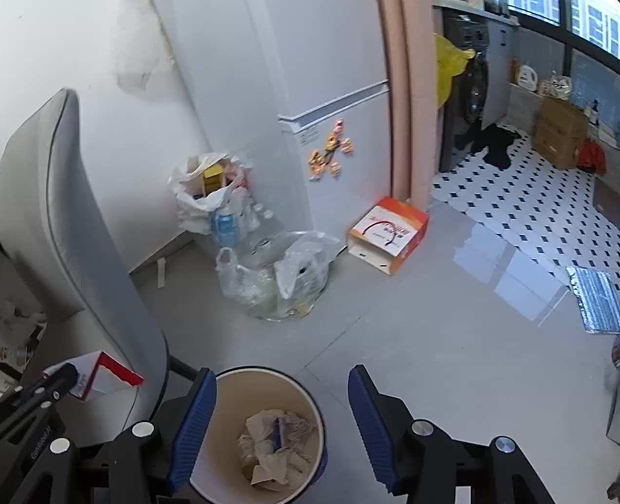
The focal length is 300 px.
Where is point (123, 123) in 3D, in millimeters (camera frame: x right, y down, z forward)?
(-640, -491, 843)

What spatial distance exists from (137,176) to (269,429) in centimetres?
100.0

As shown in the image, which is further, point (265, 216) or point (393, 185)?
point (393, 185)

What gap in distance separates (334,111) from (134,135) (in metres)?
0.708

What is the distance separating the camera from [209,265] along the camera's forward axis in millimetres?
1189

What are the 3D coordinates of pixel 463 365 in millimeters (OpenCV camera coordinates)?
(487, 332, 791)

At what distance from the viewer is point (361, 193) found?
1.052 m

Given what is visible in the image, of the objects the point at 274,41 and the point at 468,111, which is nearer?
the point at 274,41

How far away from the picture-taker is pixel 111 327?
0.348 meters

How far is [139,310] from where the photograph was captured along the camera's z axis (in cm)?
45.5

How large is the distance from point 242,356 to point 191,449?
889mm

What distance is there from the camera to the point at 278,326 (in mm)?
964

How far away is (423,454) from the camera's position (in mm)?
62

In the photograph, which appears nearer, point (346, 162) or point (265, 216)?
point (346, 162)

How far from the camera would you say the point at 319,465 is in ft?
1.106

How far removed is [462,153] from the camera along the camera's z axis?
149.7 cm

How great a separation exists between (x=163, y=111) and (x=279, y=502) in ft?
3.895

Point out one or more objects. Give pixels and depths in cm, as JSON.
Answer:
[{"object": "bin", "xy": [269, 440], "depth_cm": 54.1}]
